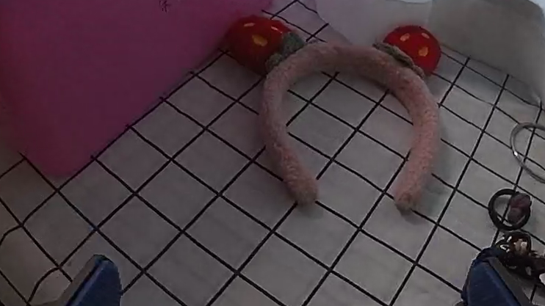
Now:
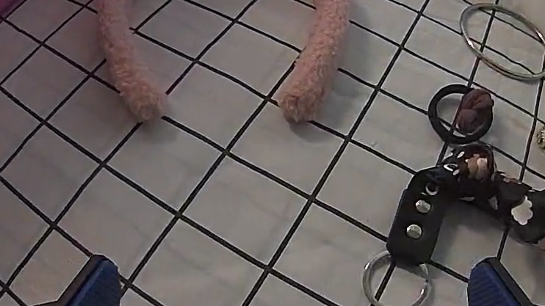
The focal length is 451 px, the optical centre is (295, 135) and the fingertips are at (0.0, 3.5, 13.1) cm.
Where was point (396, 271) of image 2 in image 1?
out of view
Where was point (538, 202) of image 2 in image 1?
out of view
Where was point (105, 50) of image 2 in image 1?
[271, 146]
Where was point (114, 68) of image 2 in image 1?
[284, 163]
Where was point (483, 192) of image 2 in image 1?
[522, 263]
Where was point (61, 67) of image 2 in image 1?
[225, 151]
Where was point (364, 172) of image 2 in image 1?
[447, 247]
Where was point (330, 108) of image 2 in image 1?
[425, 201]
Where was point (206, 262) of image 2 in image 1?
[349, 302]
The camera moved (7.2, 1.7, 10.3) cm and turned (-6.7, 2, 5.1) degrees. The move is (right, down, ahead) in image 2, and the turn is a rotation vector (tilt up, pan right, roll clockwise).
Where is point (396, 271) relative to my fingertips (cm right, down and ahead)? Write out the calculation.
Same point in image 1: out of view, so can't triangulate
Estimated depth ≈ 19.1 cm
Right of the camera ≈ 4.5 cm
Down from the camera ≈ 6.1 cm
Offset = (right, down, depth) − fingertips = (4.5, 6.1, 19.1) − (0.0, 3.5, 13.1) = (4.5, 2.6, 6.0) cm
Would the fingertips close on that exact spot? no
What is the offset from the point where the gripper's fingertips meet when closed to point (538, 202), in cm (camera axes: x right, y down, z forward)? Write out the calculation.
Same point in image 1: out of view, so can't triangulate
Estimated depth ≈ 18.9 cm
Right of the camera ≈ 11.5 cm
Down from the camera ≈ 3.2 cm
Offset = (right, down, depth) − fingertips = (11.5, 3.2, 18.9) − (0.0, 3.5, 13.1) = (11.5, -0.3, 5.8) cm
Would the fingertips close on that exact spot? no
